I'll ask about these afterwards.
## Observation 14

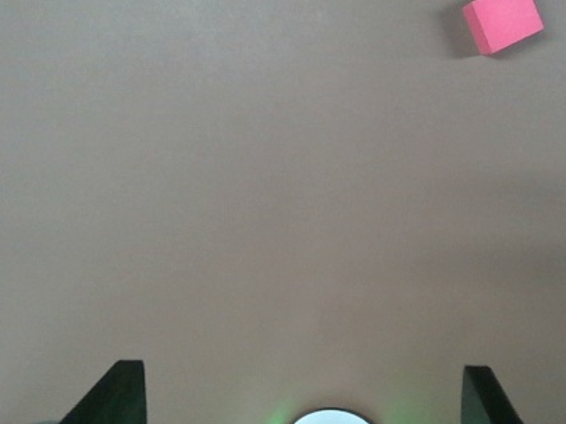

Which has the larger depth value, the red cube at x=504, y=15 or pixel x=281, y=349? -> pixel x=281, y=349
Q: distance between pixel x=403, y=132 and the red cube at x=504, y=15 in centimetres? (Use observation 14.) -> 17.5 cm
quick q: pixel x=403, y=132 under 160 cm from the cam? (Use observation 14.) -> yes
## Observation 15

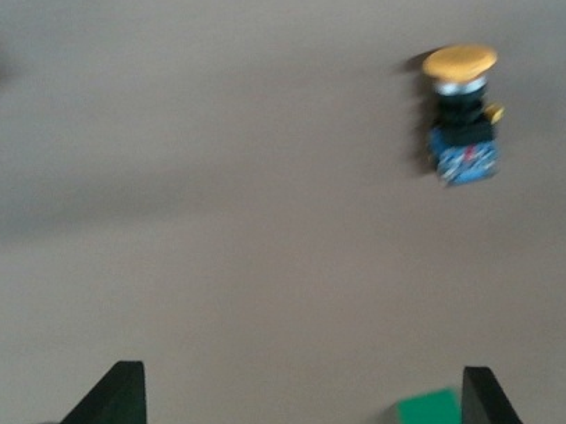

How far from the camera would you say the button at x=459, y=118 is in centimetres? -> 31.1 cm
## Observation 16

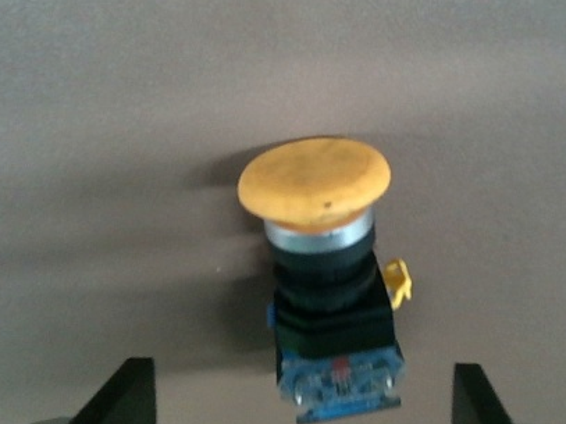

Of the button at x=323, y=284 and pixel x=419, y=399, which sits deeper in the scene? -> pixel x=419, y=399
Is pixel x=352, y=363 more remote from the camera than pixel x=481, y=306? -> no
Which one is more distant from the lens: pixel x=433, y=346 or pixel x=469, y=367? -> pixel x=433, y=346
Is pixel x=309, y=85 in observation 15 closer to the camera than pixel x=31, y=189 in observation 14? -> yes
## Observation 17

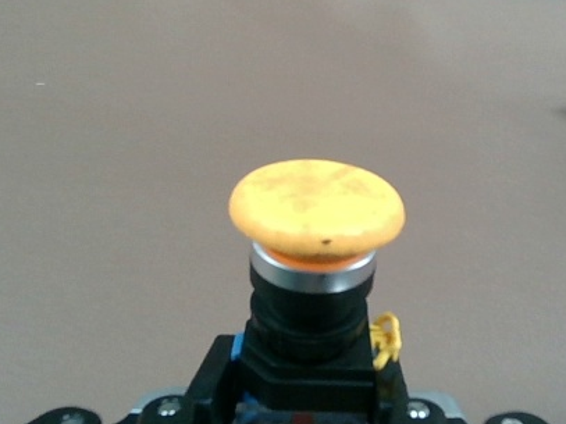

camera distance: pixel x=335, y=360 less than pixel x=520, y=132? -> yes
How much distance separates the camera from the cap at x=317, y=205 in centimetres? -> 11.4 cm
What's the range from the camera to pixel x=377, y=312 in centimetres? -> 24.2 cm
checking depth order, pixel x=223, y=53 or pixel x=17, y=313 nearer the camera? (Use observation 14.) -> pixel x=223, y=53
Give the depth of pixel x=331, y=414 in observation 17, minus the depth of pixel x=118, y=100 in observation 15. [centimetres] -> -19.3 cm
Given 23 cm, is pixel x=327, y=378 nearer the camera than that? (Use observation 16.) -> yes
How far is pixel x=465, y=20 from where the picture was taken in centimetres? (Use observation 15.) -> 30.6 cm
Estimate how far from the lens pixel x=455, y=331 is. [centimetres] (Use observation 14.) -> 70.4 cm
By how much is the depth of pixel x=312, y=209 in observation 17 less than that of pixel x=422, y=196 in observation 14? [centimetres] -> 55.5 cm
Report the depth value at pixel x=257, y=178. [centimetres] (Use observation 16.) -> 13.8 cm
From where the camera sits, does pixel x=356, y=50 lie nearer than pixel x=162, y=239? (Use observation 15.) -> yes
